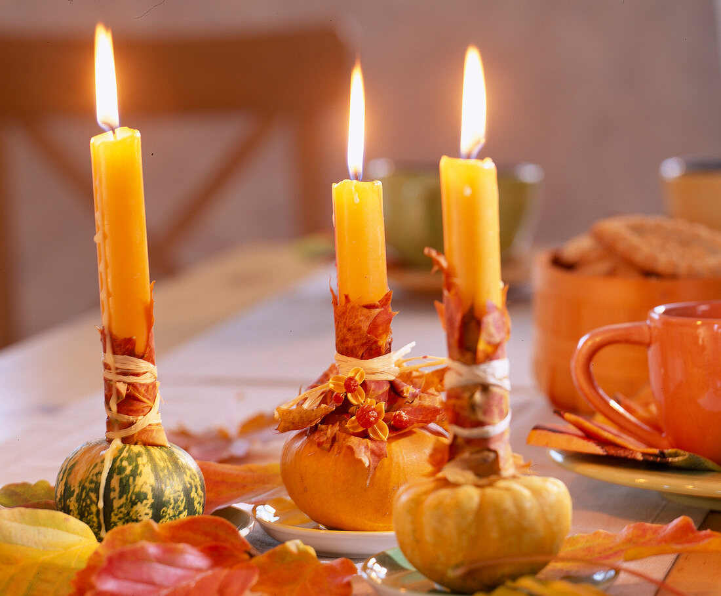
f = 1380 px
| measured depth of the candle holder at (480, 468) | 25.4 inches. |
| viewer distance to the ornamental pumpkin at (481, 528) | 24.9 inches. |
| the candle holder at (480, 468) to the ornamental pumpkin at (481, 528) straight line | 1.1 inches. |
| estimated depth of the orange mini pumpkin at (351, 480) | 28.5 inches. |
